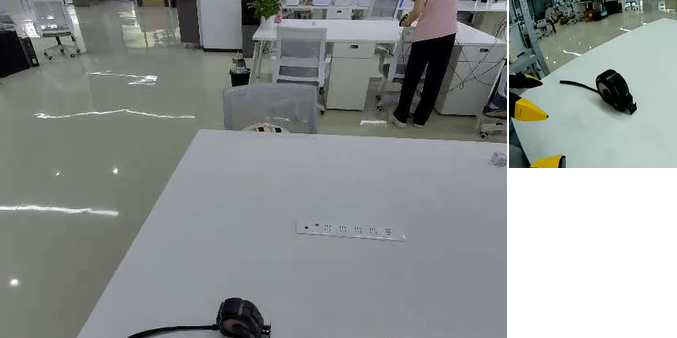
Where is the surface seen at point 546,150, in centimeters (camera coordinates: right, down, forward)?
(-11.8, 15.3, 30.6)

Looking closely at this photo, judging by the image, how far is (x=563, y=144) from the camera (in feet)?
1.013

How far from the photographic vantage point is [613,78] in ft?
1.048

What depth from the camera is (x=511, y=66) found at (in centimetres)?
95.1

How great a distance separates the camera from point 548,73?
3.615 ft

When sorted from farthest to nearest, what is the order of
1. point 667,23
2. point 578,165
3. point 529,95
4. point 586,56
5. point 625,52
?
1. point 667,23
2. point 586,56
3. point 625,52
4. point 529,95
5. point 578,165

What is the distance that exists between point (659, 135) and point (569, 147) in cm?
19.6

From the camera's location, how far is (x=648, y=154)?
0.238m

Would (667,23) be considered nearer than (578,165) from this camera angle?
No

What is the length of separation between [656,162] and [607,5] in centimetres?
541.9

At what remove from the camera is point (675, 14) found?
3832mm

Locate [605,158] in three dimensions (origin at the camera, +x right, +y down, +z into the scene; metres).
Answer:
(0.018, 0.147, 0.257)

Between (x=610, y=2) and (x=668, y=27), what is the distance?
15.598 feet

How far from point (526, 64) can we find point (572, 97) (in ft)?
2.261

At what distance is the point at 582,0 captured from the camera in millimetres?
4855

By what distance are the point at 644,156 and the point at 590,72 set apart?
352mm

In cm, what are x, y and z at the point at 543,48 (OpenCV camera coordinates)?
(-135.0, -93.6, 359.3)

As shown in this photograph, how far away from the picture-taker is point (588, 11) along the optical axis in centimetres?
465.7

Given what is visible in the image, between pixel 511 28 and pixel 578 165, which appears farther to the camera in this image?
pixel 511 28

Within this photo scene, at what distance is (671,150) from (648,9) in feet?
18.357

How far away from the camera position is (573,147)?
0.297 m

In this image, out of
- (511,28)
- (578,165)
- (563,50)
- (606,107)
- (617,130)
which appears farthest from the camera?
(563,50)

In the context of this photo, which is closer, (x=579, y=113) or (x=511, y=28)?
(x=579, y=113)
